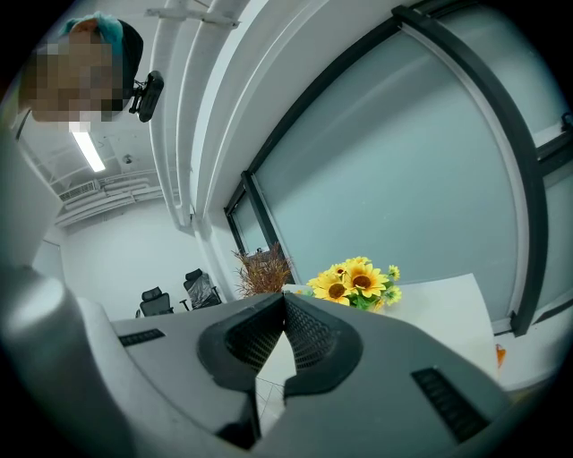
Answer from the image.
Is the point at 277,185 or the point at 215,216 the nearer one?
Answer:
point at 277,185
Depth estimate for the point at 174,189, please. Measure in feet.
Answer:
7.3
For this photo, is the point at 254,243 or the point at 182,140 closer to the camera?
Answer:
point at 182,140
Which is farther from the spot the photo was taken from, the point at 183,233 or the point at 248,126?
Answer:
point at 183,233
